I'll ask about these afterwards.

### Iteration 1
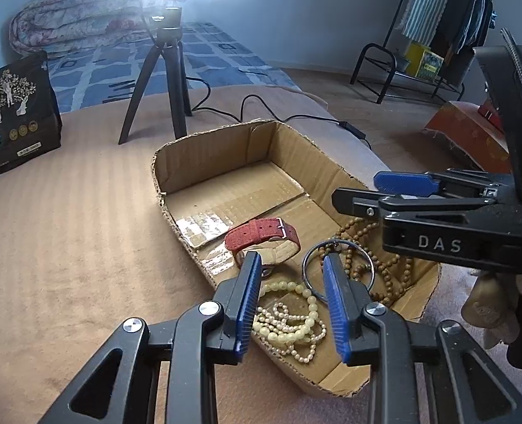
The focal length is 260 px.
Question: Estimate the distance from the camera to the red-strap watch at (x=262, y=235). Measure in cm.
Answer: ~19.2 cm


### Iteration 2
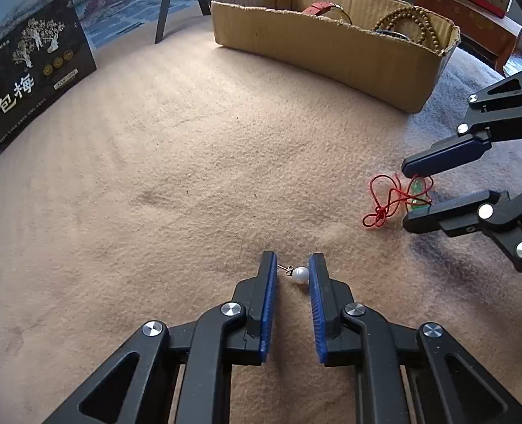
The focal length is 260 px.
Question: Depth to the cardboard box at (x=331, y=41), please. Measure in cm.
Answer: ~16.7 cm

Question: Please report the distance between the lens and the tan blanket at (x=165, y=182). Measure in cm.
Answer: ~16.3 cm

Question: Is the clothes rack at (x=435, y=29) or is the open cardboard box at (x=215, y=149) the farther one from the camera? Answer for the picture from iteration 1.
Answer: the clothes rack

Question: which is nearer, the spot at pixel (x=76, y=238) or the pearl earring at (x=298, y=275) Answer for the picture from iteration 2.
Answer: the pearl earring at (x=298, y=275)

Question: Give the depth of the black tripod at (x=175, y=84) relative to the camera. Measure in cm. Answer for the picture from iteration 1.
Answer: ~27.1 cm

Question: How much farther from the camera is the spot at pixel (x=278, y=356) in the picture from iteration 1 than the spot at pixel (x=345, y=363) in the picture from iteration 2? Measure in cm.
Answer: 6.4 cm

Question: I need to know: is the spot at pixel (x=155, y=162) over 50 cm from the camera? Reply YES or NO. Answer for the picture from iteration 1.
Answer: NO

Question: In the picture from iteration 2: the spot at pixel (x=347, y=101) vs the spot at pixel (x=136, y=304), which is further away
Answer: the spot at pixel (x=347, y=101)

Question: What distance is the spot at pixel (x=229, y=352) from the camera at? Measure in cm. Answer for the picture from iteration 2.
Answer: ~7.0 cm

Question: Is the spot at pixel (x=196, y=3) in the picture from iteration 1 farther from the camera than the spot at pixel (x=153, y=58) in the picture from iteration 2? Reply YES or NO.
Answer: YES

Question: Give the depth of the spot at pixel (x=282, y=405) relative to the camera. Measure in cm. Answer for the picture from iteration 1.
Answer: ~15.8 cm

